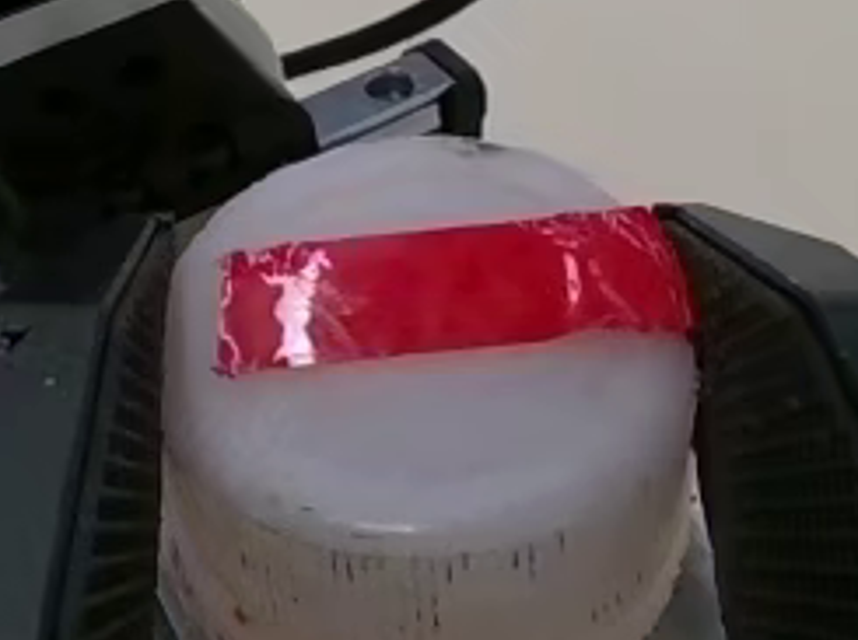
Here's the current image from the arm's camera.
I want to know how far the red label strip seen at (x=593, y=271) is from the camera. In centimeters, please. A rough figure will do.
about 9 cm
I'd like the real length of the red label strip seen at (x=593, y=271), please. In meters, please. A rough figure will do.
about 0.03 m
